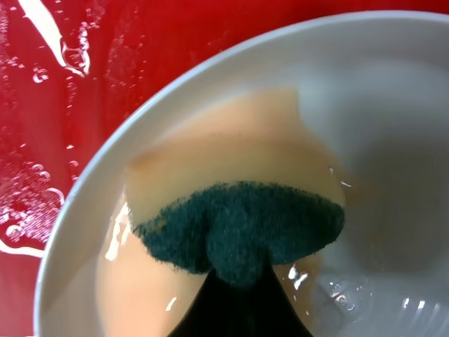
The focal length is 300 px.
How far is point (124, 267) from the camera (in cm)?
10.0
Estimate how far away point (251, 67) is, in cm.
8.3
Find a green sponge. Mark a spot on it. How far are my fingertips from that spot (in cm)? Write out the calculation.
Where the fingertips would meet: pixel (240, 277), depth ≈ 9.5 cm
Green sponge: pixel (246, 225), depth ≈ 8.0 cm
Ahead = object depth − fingertip depth = 8.0 − 9.5 = -1.5 cm
Right of the fingertips ≈ 0.2 cm
Down from the fingertips ≈ -1.9 cm
Total distance = √(ahead² + right² + down²) = √((-1.5)² + 0.2² + (-1.9)²) = 2.4 cm
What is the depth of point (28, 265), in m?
0.10
